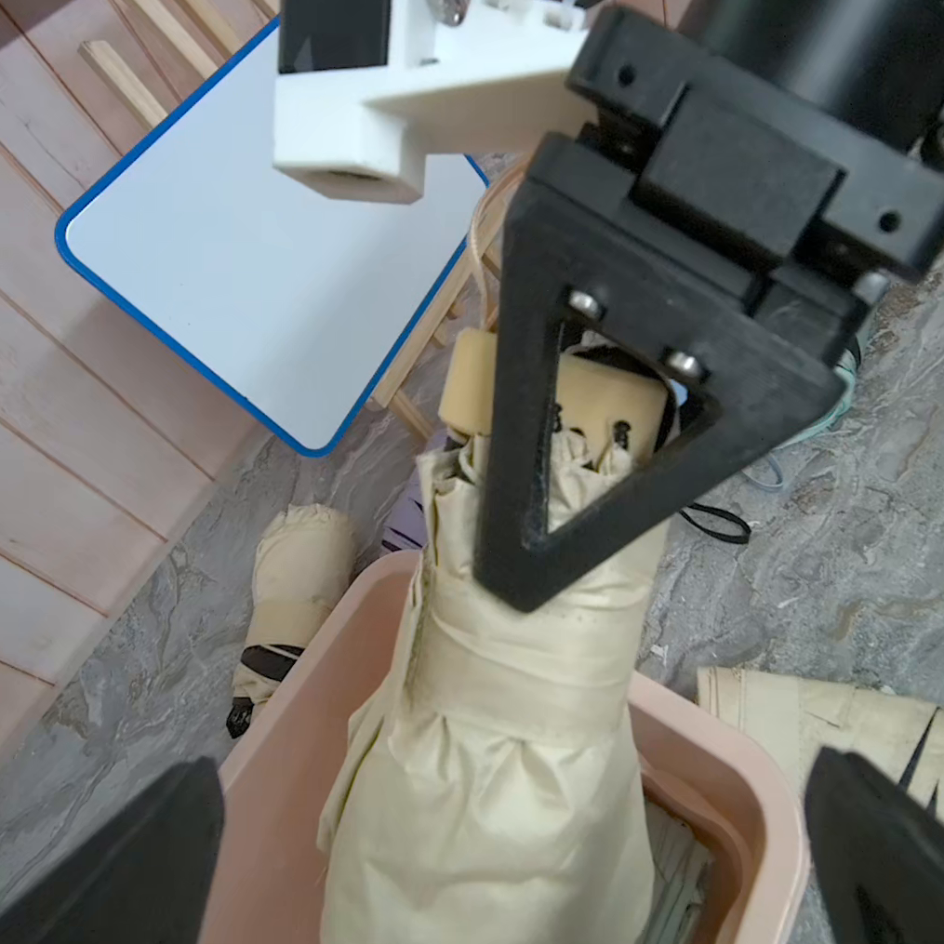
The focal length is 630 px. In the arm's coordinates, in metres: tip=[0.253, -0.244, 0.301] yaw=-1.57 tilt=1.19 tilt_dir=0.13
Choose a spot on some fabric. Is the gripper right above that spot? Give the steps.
Fabric: at (484, 825)
Where the gripper would land: (596, 841)
Gap right in the image ≈ -0.020 m
Gap up in the image ≈ 0.002 m
Image right, in the arm's axes = (cos(yaw), sin(yaw)) = (cos(-1.57), sin(-1.57)) = (0.001, -1.000)
Image up, in the arm's axes = (-sin(yaw), cos(yaw)) = (1.000, 0.001)
Move = gap right * image right + gap up * image up = -0.020 * (0.001, -1.000) + 0.002 * (1.000, 0.001) = (0.002, 0.020) m
New position = tip + move = (0.253, -0.244) + (0.002, 0.020) = (0.255, -0.224) m
Distance to move = sqrt(0.002^2 + 0.020^2) = 0.02010 m
Lined up (within 0.02 m)? 0.02010 >= 0.02, so no
